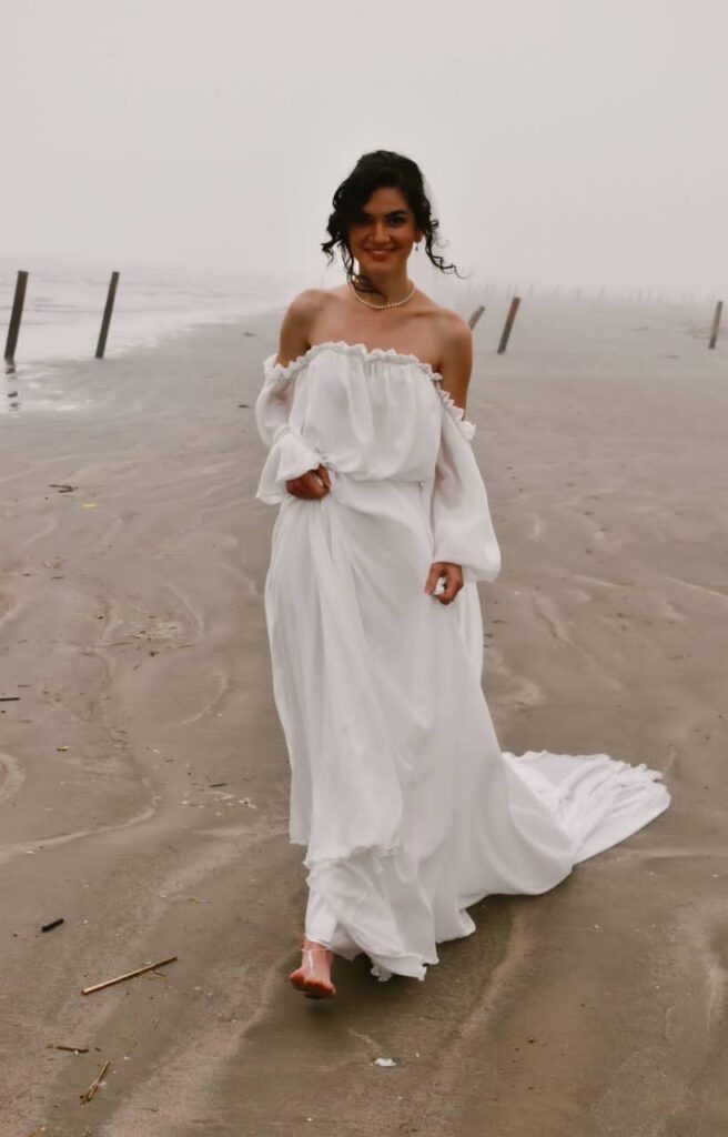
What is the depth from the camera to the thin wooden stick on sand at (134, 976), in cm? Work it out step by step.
Opposite edges: (80, 993), (177, 959)
Real size across the view ~ 23.7 cm
Size in pixels = sqrt((177 - 80)**2 + (993 - 959)**2) = 103 px
Focal length ~ 1440 px
Distance = focal length * real size / size in pixels = 1440 * 23.7 / 103 = 331.3 cm
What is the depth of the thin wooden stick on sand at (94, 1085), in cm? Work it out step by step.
Opposite edges: (110, 1063), (80, 1102)
Real size across the view ~ 9.7 cm
Size in pixels = sqrt((110 - 80)**2 + (1102 - 1063)**2) = 49 px
Distance = focal length * real size / size in pixels = 1440 * 9.7 / 49 = 285.1 cm
